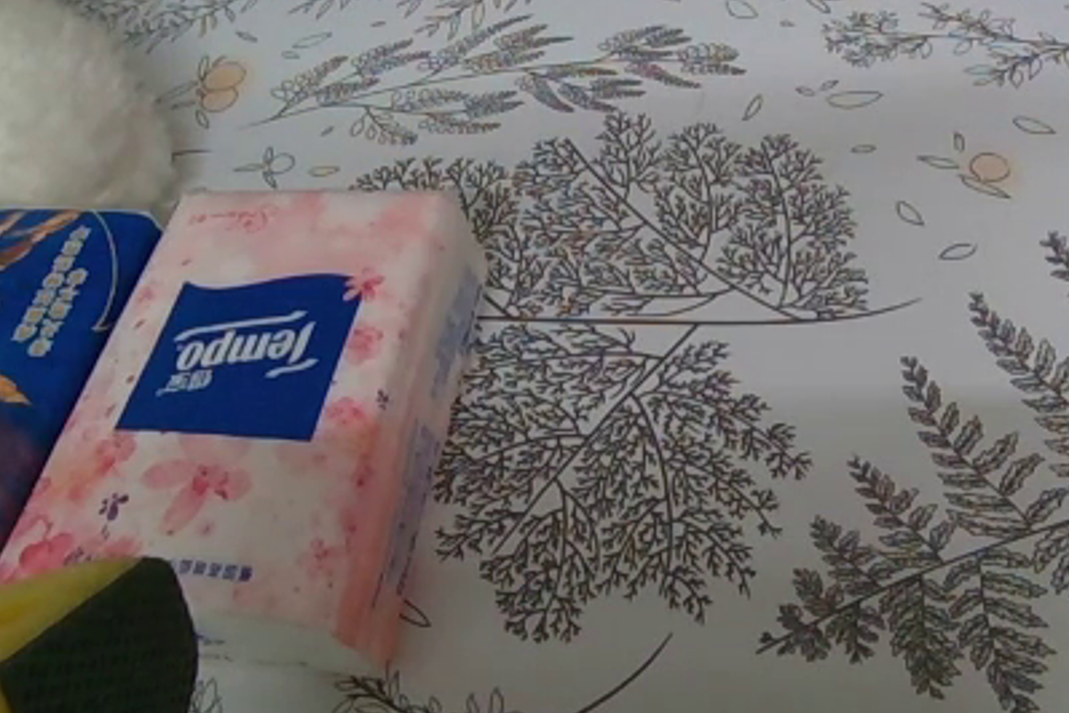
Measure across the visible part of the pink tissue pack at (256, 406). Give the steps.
Physical span ≈ 5.5 cm
Edge pixels: (96, 366), (437, 452)
Apparent span = √((437 - 96)² + (452 - 366)²) = 352 px
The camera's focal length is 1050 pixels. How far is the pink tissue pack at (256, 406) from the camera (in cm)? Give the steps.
Distance = focal length × physical span / apparent span = 1050 × 5.5 / 352 = 16.4 cm
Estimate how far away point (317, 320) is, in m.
0.164
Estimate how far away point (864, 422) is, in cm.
17.3
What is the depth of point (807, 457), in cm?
17.1
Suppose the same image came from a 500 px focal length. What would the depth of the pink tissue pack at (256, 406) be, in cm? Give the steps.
Distance = focal length × physical span / apparent span = 500 × 5.5 / 352 = 7.8 cm
